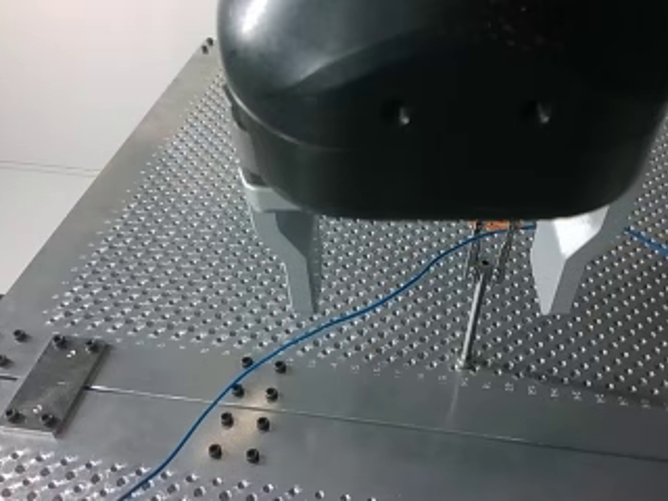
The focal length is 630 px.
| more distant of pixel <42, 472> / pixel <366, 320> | pixel <366, 320> |
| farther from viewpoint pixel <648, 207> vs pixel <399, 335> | pixel <648, 207> |
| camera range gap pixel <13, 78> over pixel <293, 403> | 127.1 cm |
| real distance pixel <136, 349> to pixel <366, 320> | 21.4 cm |
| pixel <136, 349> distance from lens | 59.4 cm |
